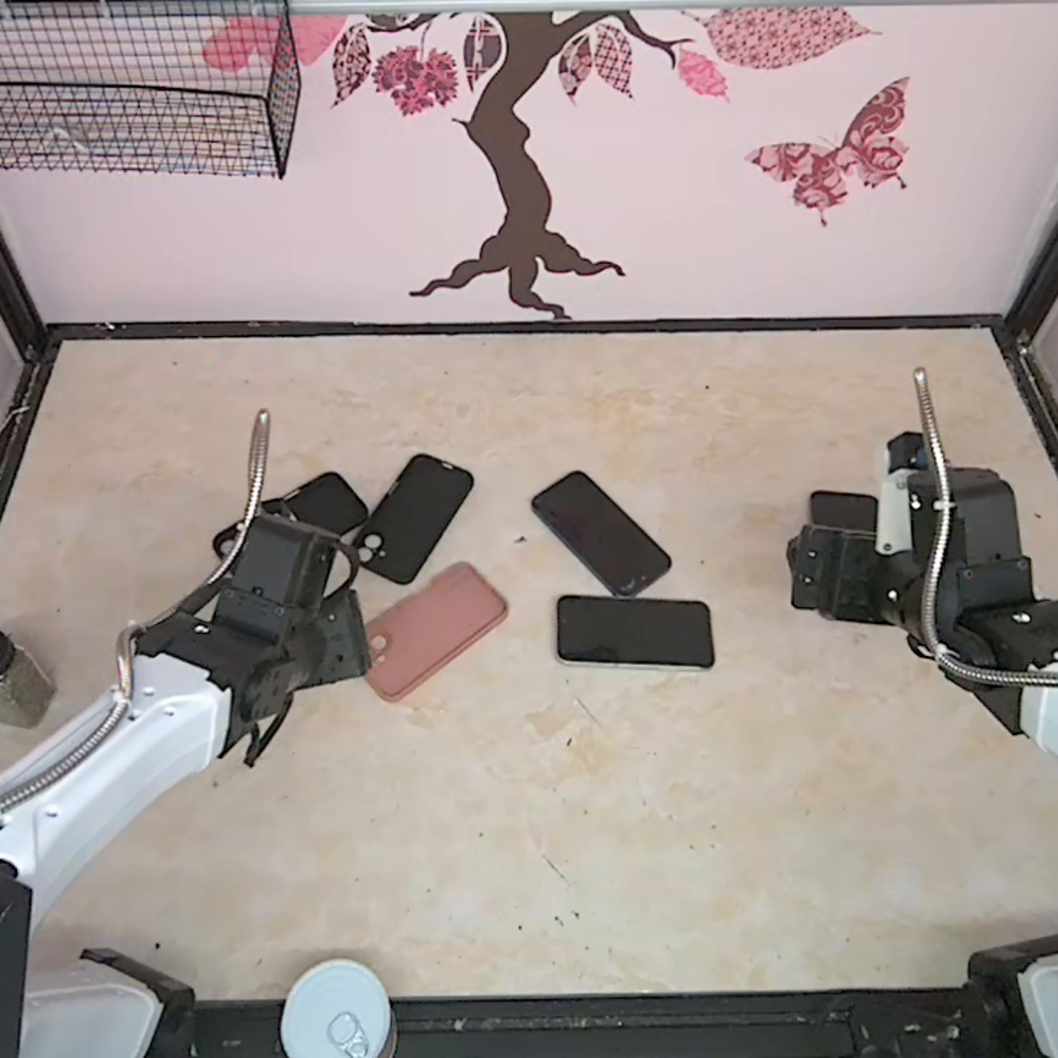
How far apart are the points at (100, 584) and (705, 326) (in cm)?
73.1
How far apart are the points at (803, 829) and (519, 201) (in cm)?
69.1
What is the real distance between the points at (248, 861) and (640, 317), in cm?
74.1
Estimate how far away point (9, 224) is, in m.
1.151
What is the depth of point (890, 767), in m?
0.904
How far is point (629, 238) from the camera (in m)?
1.212
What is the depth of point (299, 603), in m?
0.705
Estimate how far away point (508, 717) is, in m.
0.933
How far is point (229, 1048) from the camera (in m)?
0.757
